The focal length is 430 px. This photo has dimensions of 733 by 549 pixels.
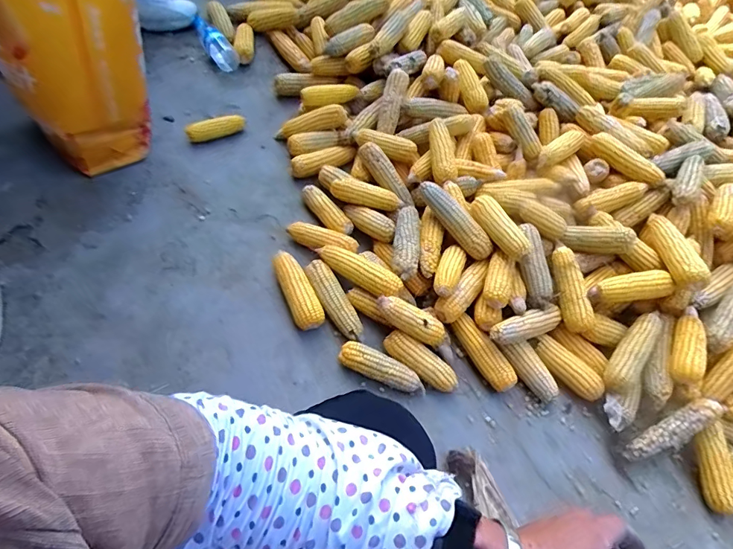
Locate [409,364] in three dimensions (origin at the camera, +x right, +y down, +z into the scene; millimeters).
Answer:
(80, 170, 813)

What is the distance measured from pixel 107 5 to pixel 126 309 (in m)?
0.556

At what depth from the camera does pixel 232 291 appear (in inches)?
33.31

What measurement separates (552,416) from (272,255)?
652mm

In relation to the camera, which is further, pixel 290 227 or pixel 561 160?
pixel 561 160

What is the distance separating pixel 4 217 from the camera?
0.891m

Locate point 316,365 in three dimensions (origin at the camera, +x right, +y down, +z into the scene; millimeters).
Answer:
(-99, 179, 850)

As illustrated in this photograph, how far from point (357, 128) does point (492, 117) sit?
342 millimetres

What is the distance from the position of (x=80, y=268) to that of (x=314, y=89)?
685mm

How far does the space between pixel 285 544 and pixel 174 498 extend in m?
0.088

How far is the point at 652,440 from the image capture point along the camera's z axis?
0.804 m

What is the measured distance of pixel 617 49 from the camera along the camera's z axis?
1.328m

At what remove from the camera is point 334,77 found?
3.826ft

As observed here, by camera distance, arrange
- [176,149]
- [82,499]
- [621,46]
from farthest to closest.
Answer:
[621,46]
[176,149]
[82,499]

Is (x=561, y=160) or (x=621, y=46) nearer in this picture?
(x=561, y=160)

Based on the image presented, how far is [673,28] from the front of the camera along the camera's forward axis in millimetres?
1426

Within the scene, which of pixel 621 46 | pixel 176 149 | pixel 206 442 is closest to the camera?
pixel 206 442

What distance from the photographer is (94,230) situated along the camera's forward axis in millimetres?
892

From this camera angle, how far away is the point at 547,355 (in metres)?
0.864

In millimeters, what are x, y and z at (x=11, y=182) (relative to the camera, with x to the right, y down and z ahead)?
(-750, -195, 916)

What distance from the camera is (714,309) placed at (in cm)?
88.9

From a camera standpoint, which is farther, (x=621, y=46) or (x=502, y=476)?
(x=621, y=46)

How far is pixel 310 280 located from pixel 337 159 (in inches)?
13.81
